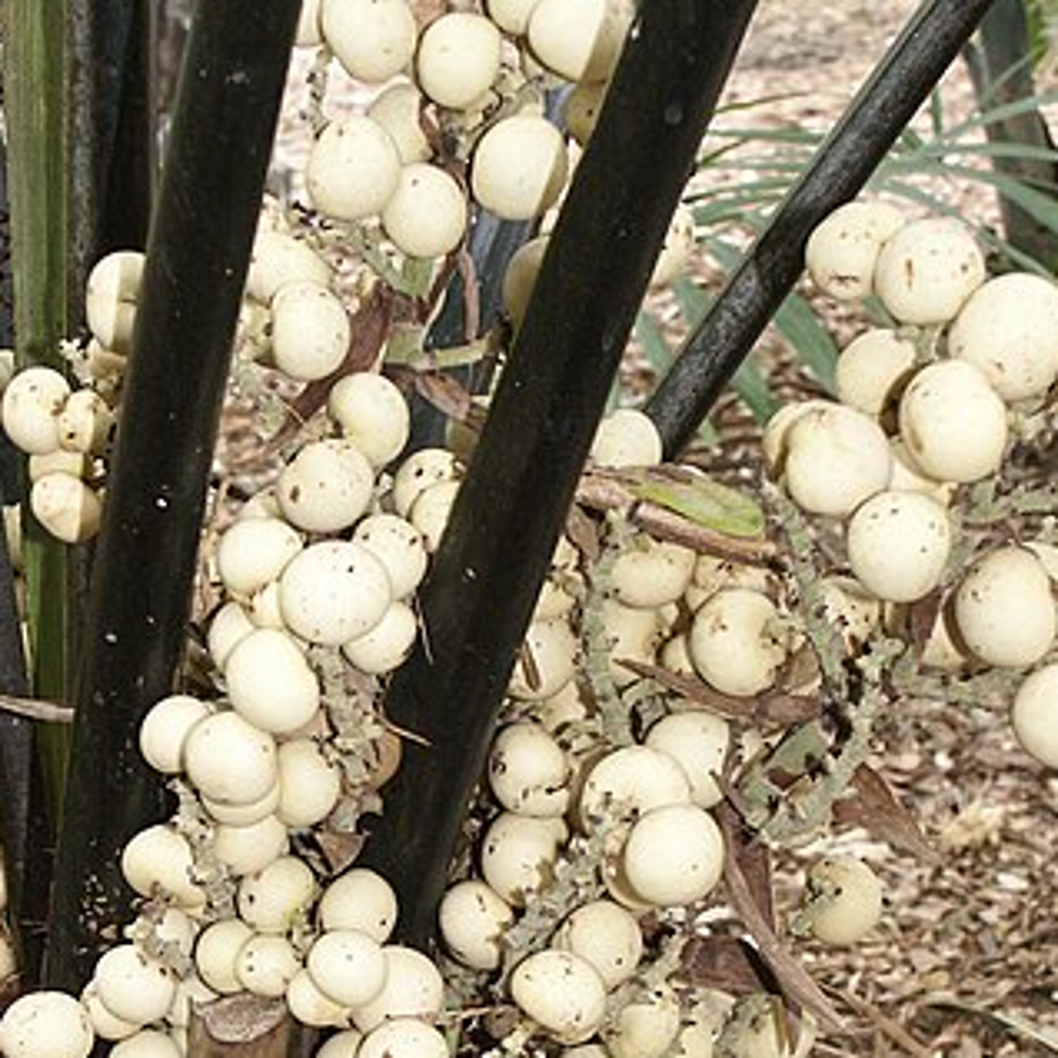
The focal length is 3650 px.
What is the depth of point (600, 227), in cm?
51.1
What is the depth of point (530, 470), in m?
0.533
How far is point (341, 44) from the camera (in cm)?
56.5
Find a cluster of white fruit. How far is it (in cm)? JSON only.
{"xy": [527, 926], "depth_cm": 59.3}
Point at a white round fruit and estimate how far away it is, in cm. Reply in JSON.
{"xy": [1016, 334], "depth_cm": 53.7}
